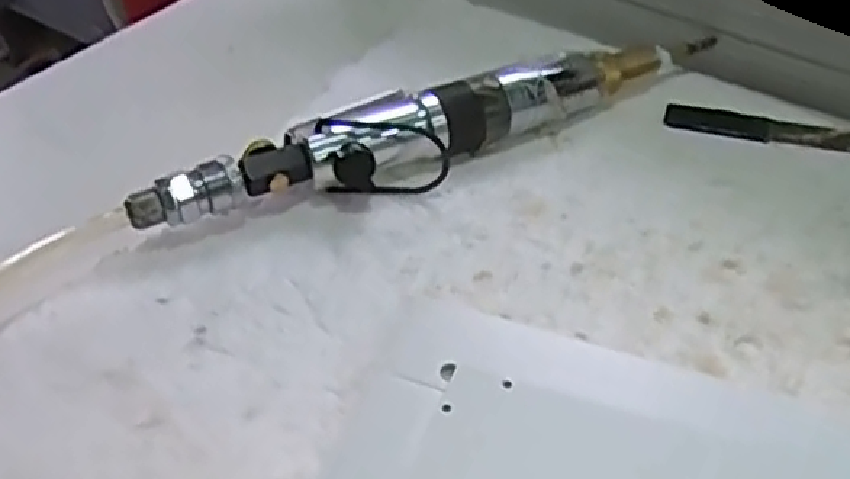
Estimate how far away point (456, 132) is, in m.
0.404
